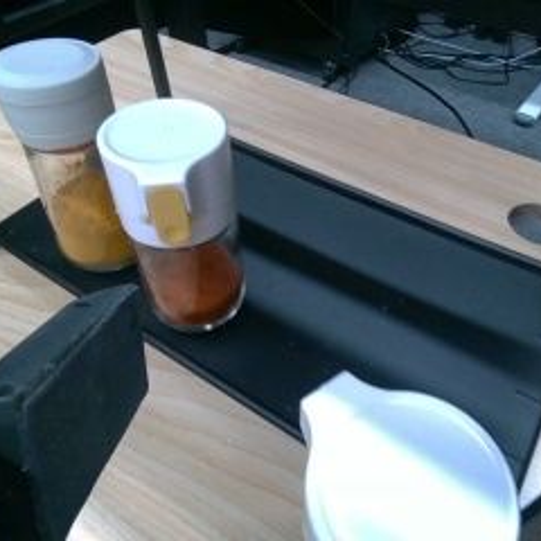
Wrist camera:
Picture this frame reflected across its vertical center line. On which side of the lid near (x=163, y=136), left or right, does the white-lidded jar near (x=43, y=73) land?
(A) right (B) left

(A)

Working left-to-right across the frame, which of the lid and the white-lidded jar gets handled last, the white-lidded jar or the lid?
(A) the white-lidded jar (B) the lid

(B)

